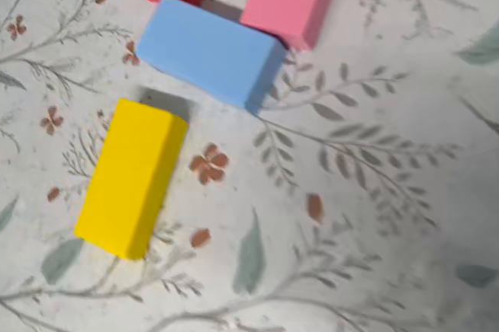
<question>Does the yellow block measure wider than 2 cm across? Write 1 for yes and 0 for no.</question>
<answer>1</answer>
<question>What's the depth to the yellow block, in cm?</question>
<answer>21.8 cm.</answer>
